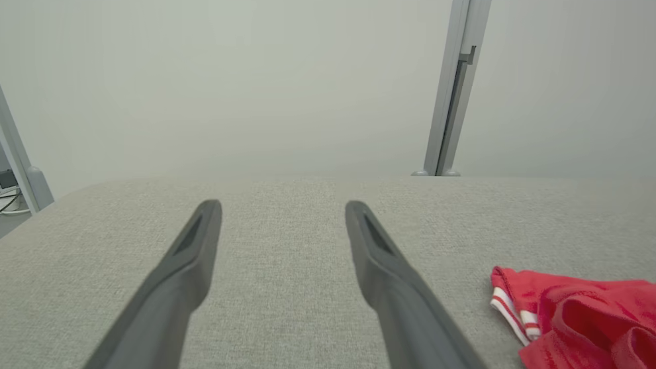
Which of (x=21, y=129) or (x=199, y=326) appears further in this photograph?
(x=21, y=129)

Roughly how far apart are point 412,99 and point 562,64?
11.50 inches

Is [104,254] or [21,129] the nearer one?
[104,254]

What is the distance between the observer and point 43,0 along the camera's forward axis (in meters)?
0.59

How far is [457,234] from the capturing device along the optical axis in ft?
1.08

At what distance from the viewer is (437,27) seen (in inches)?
25.37

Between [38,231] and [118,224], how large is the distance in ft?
0.34

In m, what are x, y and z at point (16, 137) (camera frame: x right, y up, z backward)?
(-0.818, 0.125, -0.749)

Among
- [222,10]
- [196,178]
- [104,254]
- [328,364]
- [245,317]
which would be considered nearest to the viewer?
[328,364]

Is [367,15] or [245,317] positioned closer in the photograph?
[245,317]

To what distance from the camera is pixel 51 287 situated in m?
0.25

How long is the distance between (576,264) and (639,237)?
101 millimetres

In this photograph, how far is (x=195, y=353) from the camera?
20.5 cm

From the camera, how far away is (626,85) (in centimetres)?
69.9

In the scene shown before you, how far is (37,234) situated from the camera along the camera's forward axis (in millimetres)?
333

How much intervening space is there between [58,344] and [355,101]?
632 mm

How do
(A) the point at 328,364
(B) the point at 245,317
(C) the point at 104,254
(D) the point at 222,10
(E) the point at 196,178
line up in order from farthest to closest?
(D) the point at 222,10 > (E) the point at 196,178 > (C) the point at 104,254 > (B) the point at 245,317 > (A) the point at 328,364

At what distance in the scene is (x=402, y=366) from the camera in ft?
0.22

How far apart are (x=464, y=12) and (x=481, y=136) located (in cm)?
26.2

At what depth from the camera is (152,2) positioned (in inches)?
23.88

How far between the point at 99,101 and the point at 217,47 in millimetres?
321

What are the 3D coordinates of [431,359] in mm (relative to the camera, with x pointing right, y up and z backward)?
(19, -33, -62)

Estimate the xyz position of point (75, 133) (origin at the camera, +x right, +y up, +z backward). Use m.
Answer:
(-0.628, 0.129, -0.738)
